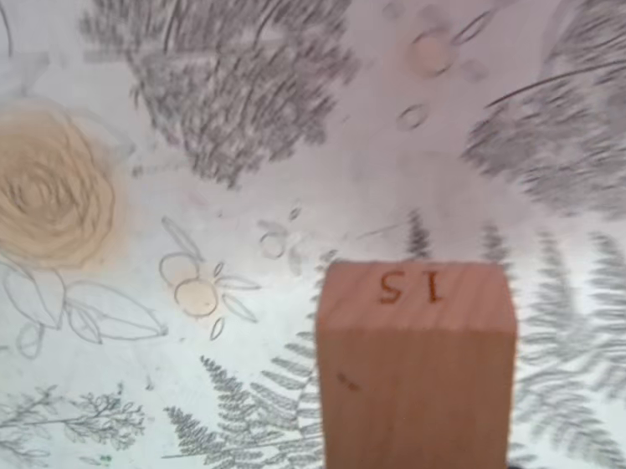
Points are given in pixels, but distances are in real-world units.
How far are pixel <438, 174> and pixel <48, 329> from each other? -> 11.0 cm
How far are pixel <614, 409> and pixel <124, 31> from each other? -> 15.0 cm
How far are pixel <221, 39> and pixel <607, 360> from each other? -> 12.0 cm
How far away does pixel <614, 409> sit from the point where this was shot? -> 14.4 cm
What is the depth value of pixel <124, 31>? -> 13.0 cm
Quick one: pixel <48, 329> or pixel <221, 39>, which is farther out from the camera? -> Pixel <48, 329>
